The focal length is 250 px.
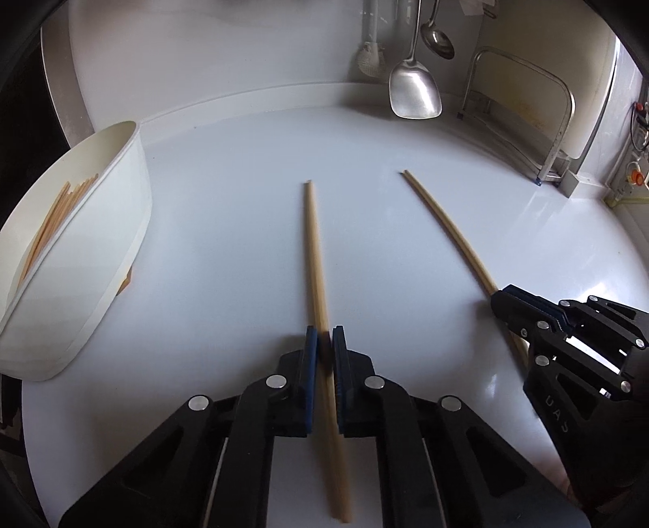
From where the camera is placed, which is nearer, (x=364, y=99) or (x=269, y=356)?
(x=269, y=356)

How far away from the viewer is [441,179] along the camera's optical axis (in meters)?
0.220

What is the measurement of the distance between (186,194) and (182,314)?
12.6cm

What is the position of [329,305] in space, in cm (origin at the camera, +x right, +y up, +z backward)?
(0.3, -1.9, -14.0)

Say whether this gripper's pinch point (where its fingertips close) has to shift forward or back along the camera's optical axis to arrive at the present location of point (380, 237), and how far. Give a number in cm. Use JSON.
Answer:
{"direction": "forward", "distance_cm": 4.0}

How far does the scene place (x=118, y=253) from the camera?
0.401ft

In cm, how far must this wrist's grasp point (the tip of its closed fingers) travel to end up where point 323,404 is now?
3.7

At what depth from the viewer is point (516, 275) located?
0.505ft

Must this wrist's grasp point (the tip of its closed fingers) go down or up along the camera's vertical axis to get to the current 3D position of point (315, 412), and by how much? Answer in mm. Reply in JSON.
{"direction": "down", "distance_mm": 32}

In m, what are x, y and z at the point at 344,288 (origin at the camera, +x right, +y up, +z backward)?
(0.012, -0.010, -0.147)

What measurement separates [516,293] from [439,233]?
7.5 centimetres

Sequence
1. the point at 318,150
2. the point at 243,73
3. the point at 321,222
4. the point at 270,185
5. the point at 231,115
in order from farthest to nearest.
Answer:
the point at 231,115, the point at 243,73, the point at 318,150, the point at 270,185, the point at 321,222

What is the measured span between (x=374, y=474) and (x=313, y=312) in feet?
0.306

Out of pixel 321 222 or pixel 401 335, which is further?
pixel 321 222

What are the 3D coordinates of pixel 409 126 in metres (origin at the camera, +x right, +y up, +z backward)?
(0.120, 0.205, -0.297)

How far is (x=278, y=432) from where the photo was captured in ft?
0.213

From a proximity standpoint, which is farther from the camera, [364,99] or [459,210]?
[364,99]

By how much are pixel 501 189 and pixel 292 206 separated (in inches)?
9.17

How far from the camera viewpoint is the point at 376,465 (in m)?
0.090

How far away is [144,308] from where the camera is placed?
0.133 meters

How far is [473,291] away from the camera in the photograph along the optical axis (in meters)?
0.146

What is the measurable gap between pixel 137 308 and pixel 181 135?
29.1 cm

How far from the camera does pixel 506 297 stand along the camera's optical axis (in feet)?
0.399

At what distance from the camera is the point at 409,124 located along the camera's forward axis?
30.3 centimetres

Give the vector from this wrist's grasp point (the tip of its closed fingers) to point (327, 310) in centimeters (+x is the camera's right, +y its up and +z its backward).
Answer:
(0.2, 1.3, -0.7)

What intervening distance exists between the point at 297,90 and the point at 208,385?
0.389m

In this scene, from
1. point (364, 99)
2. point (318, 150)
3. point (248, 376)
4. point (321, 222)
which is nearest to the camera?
point (248, 376)
